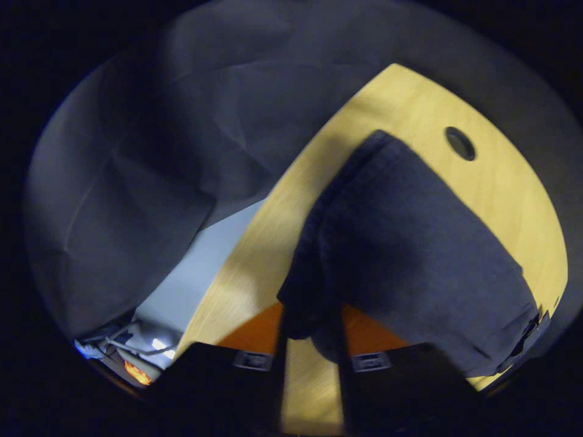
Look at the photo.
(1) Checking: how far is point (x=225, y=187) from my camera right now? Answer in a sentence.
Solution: The camera sees point (x=225, y=187) at a depth of 64.5 centimetres.
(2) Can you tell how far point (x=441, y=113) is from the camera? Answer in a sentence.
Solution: The camera sees point (x=441, y=113) at a depth of 16.9 centimetres.
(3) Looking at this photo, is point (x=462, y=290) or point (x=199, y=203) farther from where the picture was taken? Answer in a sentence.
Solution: From the camera's viewpoint, the farther of point (x=462, y=290) and point (x=199, y=203) is point (x=199, y=203).
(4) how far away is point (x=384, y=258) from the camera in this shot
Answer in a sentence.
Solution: In this image, the depth of point (x=384, y=258) is roughly 13.9 centimetres.
